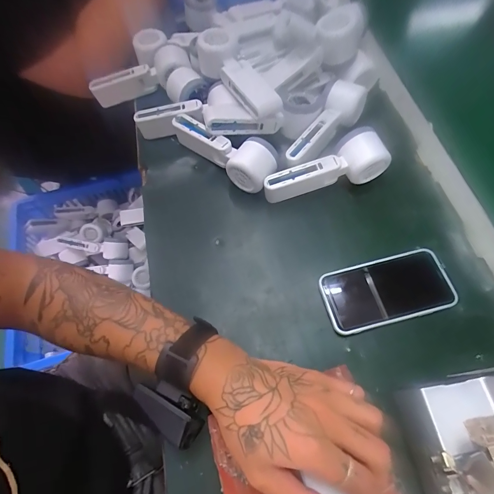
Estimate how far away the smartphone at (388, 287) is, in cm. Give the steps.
Edge pixels: (325, 307), (446, 274)
Real size parallel to the image plane ≈ 14.8 cm
Size in pixels = √((446 - 325)² + (307 - 274)²) = 125 px
Focal length ≈ 320 px
Distance from the camera = focal length · real size / size in pixels = 320 · 14.8 / 125 = 37.9 cm
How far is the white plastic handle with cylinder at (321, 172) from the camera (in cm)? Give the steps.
Edge pixels: (268, 202), (382, 141)
Real size parallel to the image plane ≈ 16.8 cm
Size in pixels = √((382 - 268)² + (202 - 141)²) = 129 px
Distance from the camera = focal length · real size / size in pixels = 320 · 16.8 / 129 = 41.7 cm
